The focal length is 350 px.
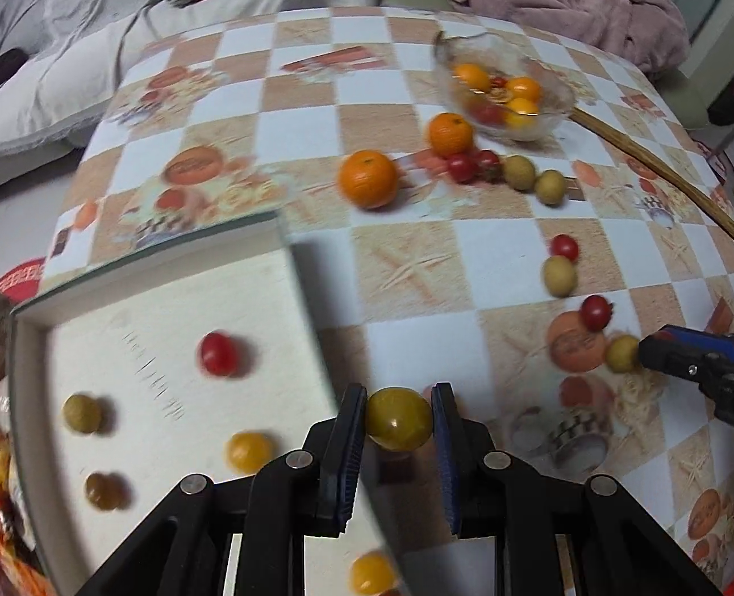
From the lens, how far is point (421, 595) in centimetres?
13.5

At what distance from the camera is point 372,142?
24.8 cm

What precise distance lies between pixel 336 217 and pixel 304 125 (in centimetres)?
9.7

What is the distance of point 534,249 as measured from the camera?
8.61 inches

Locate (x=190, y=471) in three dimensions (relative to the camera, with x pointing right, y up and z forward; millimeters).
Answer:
(-95, -90, 151)

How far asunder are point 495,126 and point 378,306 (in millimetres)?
172

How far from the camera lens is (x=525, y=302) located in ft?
0.665

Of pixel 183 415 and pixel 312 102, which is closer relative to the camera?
pixel 183 415

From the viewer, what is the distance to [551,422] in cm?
17.4

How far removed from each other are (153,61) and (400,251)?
1.332 ft

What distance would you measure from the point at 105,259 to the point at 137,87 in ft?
0.784

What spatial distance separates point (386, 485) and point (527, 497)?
11.9 centimetres

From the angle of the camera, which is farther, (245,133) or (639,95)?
(639,95)

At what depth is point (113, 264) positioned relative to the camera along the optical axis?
0.164 metres

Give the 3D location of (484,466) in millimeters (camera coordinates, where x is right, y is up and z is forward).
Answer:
(26, -38, 69)

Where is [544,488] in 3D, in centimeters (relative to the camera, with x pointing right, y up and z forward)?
(3.6, -4.0, 5.8)

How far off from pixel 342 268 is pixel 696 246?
1.158 ft

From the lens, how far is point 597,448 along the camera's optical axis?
0.167 m

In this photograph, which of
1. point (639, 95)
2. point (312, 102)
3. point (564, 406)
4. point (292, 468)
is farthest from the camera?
point (639, 95)

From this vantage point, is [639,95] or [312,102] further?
[639,95]

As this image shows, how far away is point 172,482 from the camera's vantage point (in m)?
0.148

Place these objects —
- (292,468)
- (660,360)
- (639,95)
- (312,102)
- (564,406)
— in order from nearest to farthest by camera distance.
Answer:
(292,468)
(660,360)
(564,406)
(312,102)
(639,95)

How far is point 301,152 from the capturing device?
0.789ft
